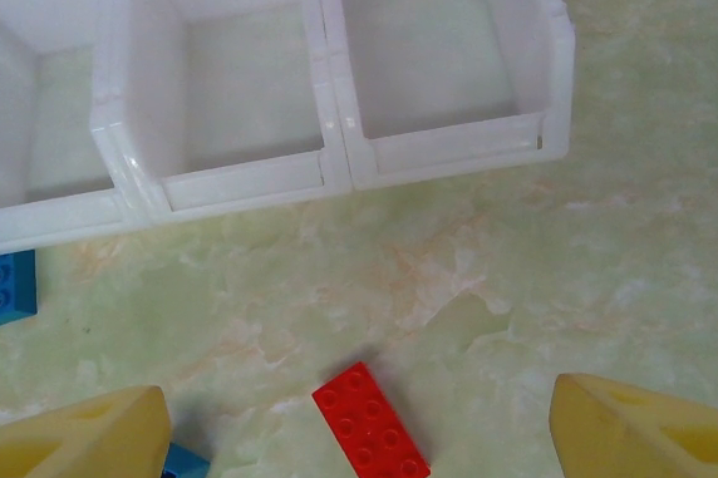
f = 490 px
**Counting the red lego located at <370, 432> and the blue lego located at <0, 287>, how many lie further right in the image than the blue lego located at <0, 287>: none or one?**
one

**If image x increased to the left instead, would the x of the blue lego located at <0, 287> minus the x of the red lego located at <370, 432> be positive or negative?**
positive

